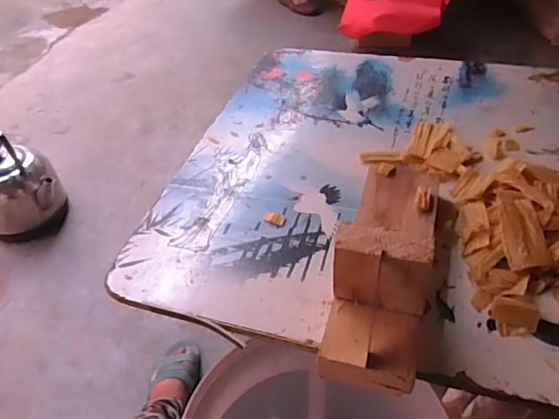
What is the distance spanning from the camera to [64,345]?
1091 mm

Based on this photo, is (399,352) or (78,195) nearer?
(399,352)

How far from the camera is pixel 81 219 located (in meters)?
1.373

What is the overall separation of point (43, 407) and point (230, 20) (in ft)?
5.809

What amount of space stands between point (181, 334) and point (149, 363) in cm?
8.6

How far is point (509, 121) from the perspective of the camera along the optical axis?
0.708 meters

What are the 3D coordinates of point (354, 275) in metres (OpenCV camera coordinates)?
(0.067, 0.059, 0.440)

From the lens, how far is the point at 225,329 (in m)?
0.506

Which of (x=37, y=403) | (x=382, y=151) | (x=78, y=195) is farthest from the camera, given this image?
(x=78, y=195)

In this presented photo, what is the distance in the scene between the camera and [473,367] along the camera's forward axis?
0.450 meters

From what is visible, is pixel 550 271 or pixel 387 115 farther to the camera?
pixel 387 115

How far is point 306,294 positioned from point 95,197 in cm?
108.0

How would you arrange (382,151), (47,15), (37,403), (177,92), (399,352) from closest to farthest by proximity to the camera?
(399,352), (382,151), (37,403), (177,92), (47,15)

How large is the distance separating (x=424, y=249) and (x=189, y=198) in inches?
13.19

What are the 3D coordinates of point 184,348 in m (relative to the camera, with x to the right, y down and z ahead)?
(-0.198, 0.290, 1.040)

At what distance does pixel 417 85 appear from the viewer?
2.602 ft

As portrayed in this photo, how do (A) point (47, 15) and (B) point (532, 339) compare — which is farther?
(A) point (47, 15)

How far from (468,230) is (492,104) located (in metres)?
0.292

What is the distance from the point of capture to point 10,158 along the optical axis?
124.0 centimetres

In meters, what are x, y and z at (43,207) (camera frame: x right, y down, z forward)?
(-0.612, -0.006, 1.293)

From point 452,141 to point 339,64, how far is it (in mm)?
285

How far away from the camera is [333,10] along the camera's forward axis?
2251 millimetres

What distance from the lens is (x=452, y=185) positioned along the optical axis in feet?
2.000
